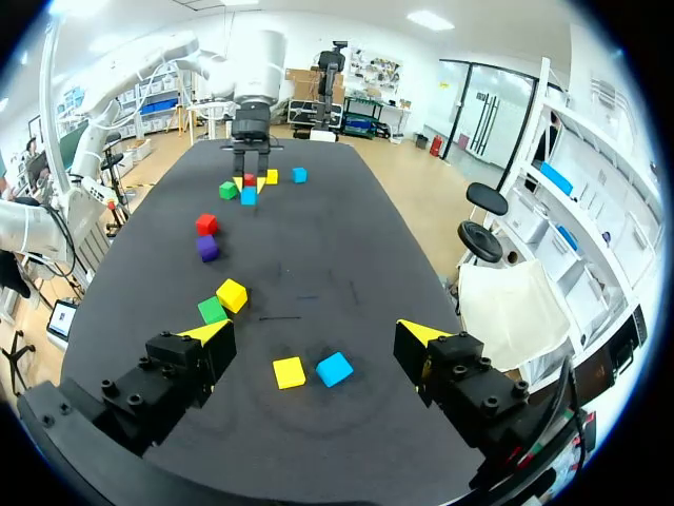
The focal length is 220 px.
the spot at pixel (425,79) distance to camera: 3.476 m
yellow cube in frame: 1
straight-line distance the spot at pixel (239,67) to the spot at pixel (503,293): 1.322 m
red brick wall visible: 0
